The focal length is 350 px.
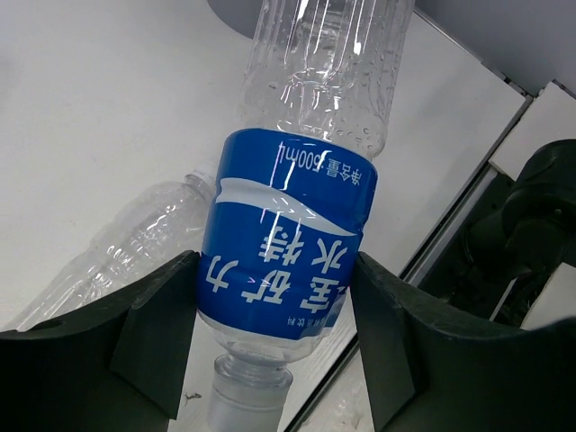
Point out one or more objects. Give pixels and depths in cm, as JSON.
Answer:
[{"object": "bottle", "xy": [283, 244], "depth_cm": 11.6}]

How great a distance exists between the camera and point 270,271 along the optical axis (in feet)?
0.380

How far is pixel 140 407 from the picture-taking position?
8.8cm

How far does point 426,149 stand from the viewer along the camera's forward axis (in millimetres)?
402

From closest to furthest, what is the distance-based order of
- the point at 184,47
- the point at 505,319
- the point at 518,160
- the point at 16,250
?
1. the point at 16,250
2. the point at 505,319
3. the point at 184,47
4. the point at 518,160

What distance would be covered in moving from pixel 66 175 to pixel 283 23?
0.270 meters

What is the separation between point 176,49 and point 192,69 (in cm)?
3.2

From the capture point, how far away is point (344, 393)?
29.0 cm

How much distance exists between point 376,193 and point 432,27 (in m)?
0.288

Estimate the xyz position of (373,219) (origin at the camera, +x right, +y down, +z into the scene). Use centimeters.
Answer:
(8.4, -0.2, 35.6)

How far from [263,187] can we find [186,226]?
215 millimetres

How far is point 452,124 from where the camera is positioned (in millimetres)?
424

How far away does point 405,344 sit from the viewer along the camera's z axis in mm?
81

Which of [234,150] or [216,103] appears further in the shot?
[216,103]

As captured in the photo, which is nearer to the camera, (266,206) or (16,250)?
(266,206)

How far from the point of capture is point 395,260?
0.344 m

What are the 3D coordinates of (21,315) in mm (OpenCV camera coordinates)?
(-206, 72, 267)

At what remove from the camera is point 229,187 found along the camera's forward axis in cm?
12.4
